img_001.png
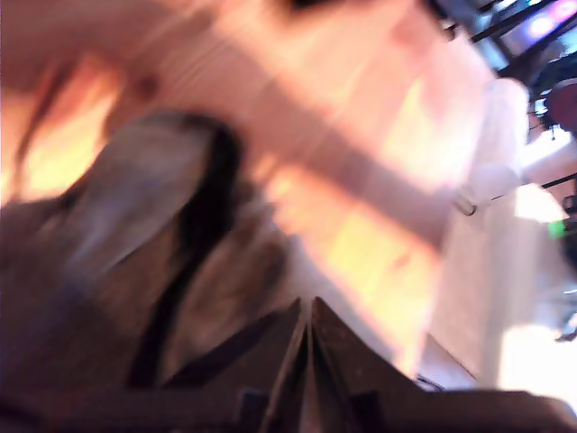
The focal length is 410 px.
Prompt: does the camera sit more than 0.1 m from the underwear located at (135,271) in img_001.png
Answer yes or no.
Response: Yes

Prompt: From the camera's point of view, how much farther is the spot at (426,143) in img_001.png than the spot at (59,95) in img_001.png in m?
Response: 0.181 m

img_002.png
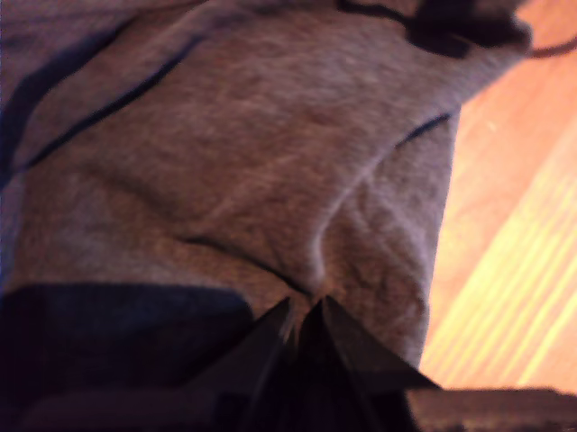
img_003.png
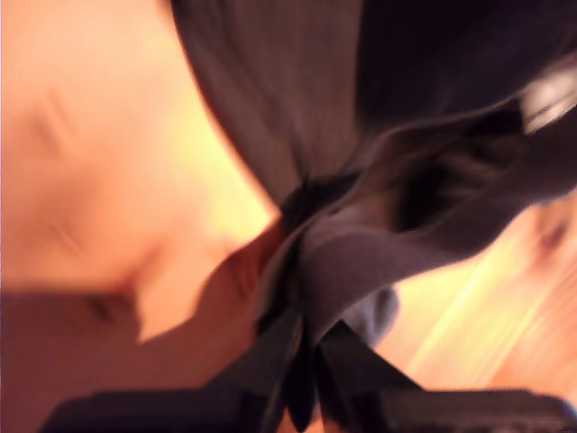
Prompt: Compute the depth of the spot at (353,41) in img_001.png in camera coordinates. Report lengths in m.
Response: 0.351 m

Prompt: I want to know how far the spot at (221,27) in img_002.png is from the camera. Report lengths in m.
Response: 0.131 m

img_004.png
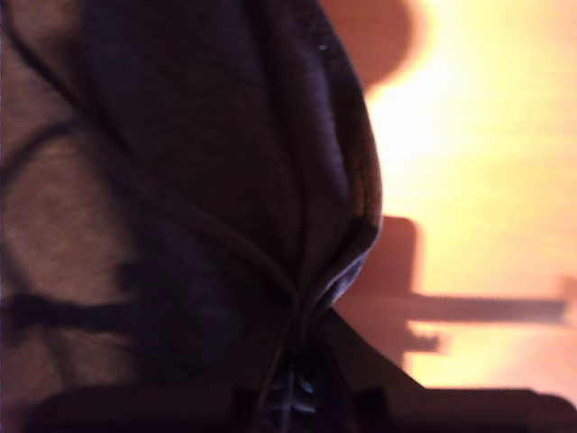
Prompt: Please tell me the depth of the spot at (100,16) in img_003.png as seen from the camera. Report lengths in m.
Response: 0.204 m

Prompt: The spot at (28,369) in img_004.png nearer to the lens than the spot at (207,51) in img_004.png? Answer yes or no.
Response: No

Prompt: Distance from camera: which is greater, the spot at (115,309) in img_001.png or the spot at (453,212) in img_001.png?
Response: The spot at (453,212) in img_001.png

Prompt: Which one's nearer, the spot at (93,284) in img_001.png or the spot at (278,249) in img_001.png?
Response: The spot at (93,284) in img_001.png

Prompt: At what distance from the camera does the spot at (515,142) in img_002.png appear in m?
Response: 0.150 m

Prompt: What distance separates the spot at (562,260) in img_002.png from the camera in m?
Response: 0.150 m

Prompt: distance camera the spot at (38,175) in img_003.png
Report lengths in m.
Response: 0.195 m

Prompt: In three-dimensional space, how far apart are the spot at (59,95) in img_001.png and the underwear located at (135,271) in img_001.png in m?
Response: 0.087 m

